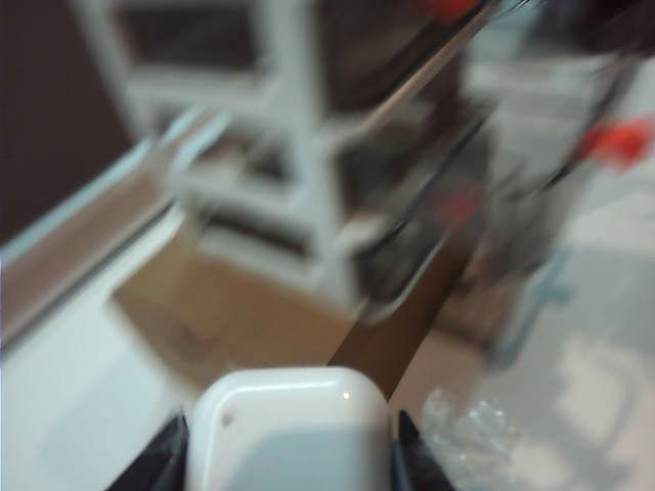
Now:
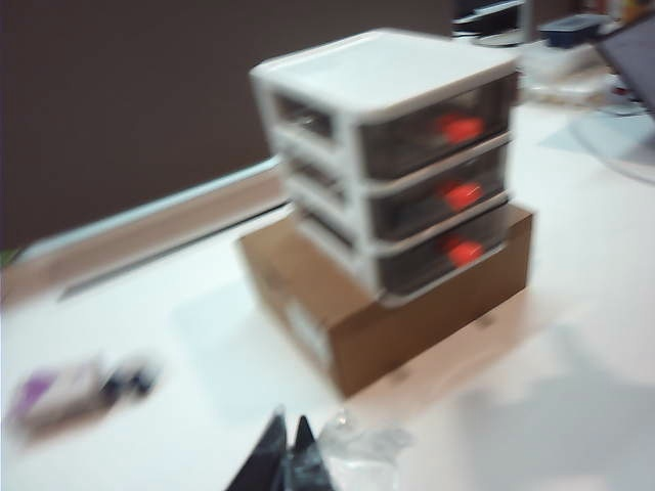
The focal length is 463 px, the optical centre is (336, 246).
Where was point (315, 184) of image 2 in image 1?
[216, 170]
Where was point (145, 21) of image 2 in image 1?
out of view
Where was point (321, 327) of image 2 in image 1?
hidden
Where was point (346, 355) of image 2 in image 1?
hidden
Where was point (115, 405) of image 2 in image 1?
out of view
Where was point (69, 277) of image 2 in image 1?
out of view
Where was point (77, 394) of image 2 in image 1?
out of view
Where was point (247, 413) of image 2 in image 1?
out of view
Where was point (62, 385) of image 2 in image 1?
out of view
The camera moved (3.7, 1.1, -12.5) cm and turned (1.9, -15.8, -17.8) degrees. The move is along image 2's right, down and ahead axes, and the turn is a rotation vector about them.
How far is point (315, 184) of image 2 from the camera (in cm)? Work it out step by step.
Match in image 1: (216, 170)
Lens distortion: small
With the camera's turn undone = (216, 170) rotated by (-1.9, 15.8, 17.8) degrees = (370, 175)
Disparity in x = 370 - 315 = 55 px
Pixels from centre = 370 - 336 = 34 px
Depth = (focal length × move right - pixels from centre × move ahead) / disparity = (463 × 3.7 - 34 × (-12.5)) / 55 = (1713.1 - (-425)) / 55 = 2138.1 / 55 = 38.9 cm
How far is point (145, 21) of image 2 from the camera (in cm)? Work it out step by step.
Match in image 1: out of view, so can't triangulate
Estimated depth ≈ 58.5 cm
